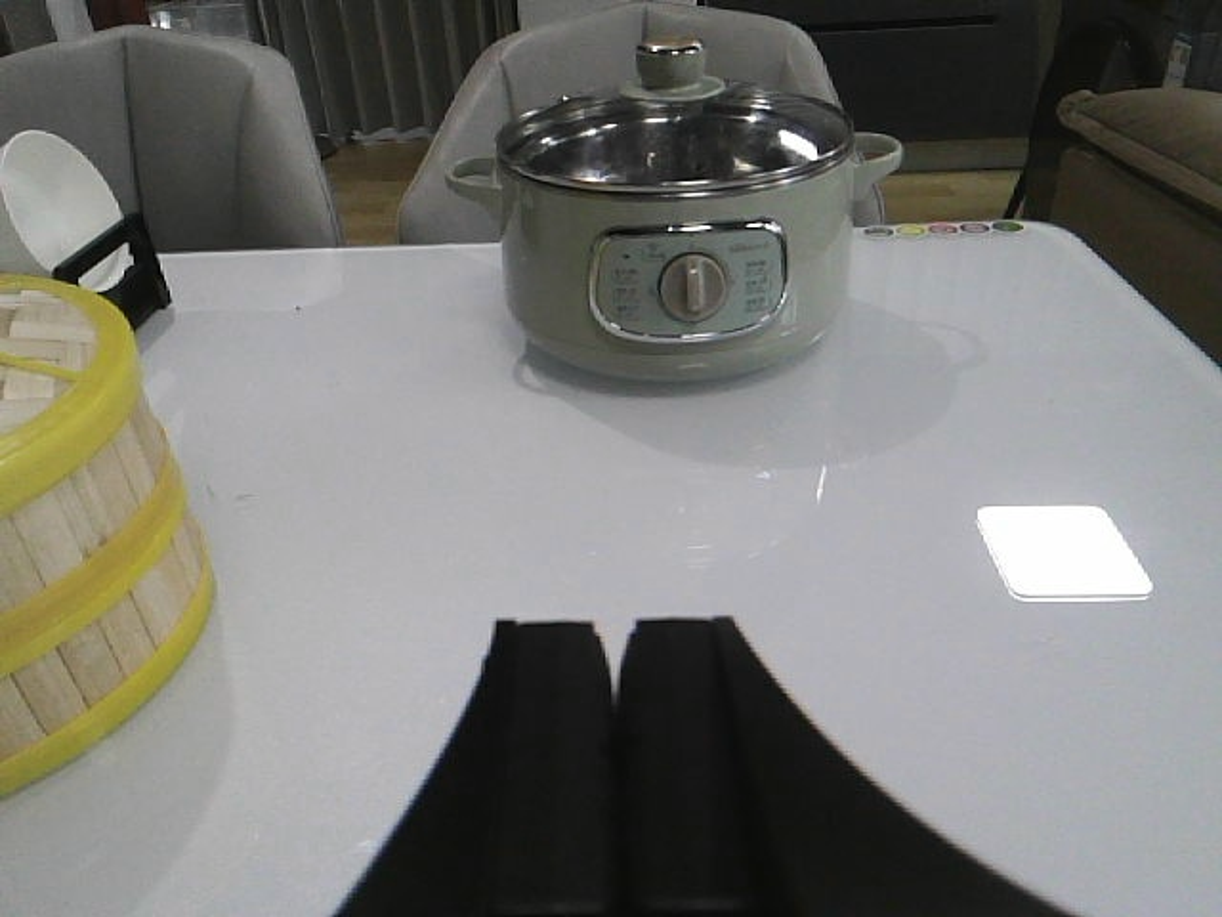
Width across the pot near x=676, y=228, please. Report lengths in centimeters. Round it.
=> About 25 centimeters.
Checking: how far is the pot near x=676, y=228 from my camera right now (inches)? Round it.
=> About 21 inches.
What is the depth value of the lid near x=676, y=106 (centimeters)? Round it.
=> About 60 centimeters.
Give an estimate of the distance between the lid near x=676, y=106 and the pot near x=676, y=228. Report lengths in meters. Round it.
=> About 0.11 meters.
